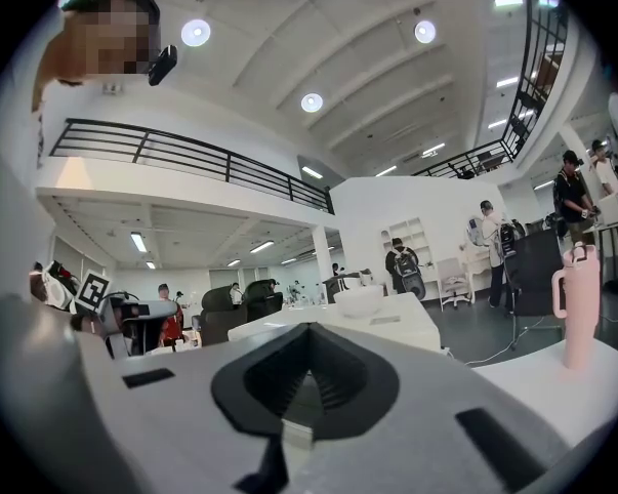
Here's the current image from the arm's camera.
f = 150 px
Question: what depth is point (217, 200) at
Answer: Around 214.4 cm

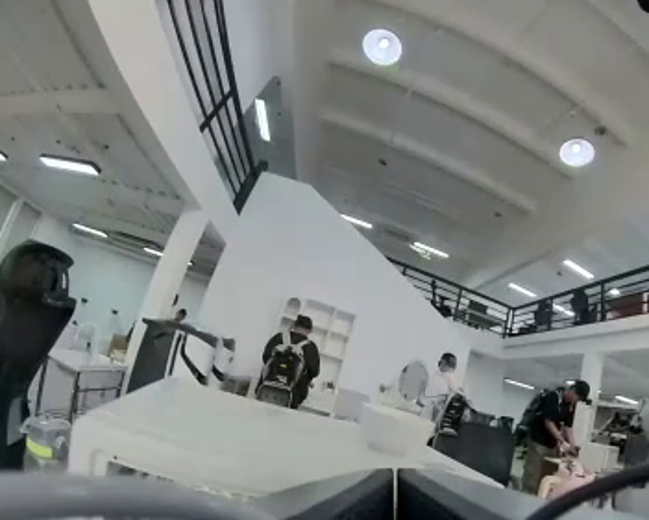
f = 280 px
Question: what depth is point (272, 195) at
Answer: Around 448.0 cm

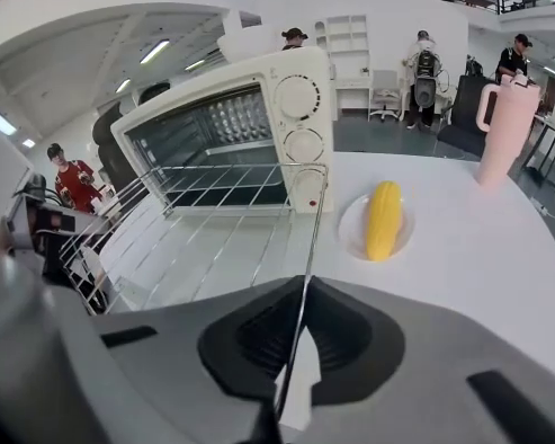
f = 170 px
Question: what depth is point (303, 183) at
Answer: Around 25.4 cm

